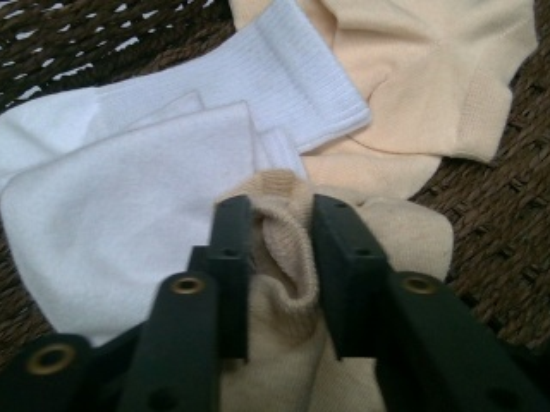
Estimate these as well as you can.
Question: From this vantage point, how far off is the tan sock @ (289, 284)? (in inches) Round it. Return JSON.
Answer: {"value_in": 4}

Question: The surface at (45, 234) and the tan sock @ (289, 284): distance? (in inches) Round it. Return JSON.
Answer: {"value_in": 3}

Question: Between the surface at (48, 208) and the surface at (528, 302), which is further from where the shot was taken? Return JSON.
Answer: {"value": "surface at (528, 302)"}

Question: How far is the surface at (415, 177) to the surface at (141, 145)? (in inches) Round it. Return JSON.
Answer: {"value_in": 4}

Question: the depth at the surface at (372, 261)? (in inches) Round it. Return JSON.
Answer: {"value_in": 3}

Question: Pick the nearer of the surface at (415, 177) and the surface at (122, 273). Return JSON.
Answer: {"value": "surface at (122, 273)"}

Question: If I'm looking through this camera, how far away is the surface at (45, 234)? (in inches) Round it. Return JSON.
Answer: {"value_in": 4}

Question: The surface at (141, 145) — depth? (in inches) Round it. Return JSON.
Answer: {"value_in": 5}

